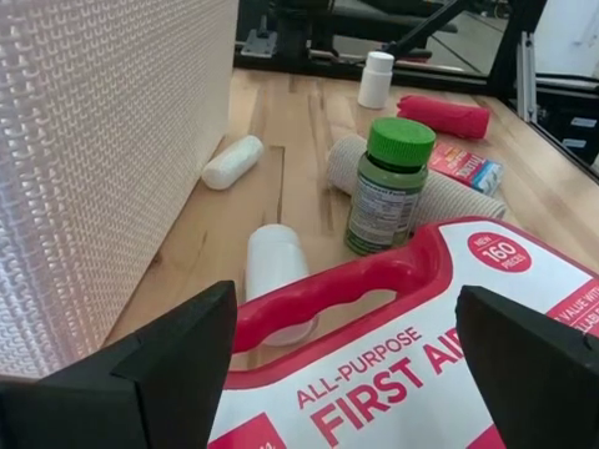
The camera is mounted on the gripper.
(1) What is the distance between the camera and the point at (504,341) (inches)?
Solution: 3.2
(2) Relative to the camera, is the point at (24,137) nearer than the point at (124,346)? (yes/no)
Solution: No.
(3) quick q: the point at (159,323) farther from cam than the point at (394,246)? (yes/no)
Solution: No.
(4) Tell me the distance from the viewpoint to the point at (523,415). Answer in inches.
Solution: 3.0
